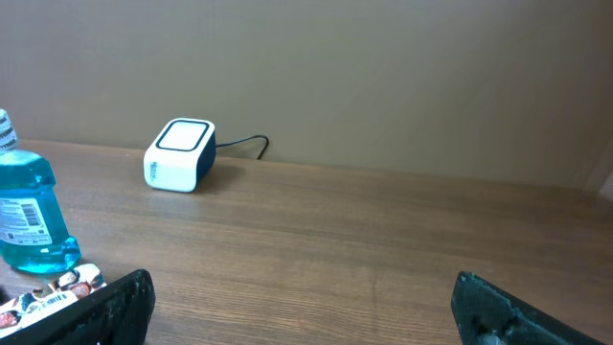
How far does the small packet at [29, 308] lie from the point of view of this shot? No need to be exact. Reply in plain English.
Approximately 0.27 metres.
How far does the white label at [24, 231] lie from the point of view of this shot? No need to be exact. Reply in plain English.
Approximately 0.31 metres.
Sideways and up-down adjustment to point the claw at the small packet at [29, 308]? No need to be exact. Reply in plain English.
The move is 0.24 metres to the left and 0.15 metres down.
The white label at [24, 231], left of the hand or right of it? Reply in plain English.
Left, judging by the image.
